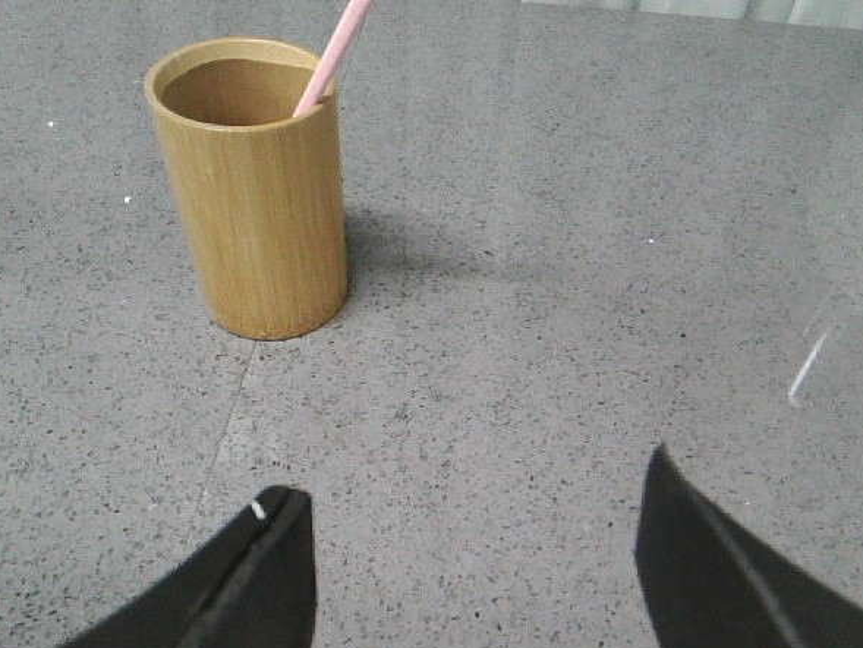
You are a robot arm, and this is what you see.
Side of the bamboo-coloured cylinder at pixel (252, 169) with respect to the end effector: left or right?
Left

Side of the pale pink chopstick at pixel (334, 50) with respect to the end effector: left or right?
Left

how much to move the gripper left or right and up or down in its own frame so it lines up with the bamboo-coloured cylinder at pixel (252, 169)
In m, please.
0.093 m to the left; 0.028 m up

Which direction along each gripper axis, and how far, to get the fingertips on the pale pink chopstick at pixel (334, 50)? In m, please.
0.055 m to the left; 0.075 m up; 0.218 m forward

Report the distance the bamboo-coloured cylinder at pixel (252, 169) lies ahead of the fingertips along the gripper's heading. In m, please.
0.217 m

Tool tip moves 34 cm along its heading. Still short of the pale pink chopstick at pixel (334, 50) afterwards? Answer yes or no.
No

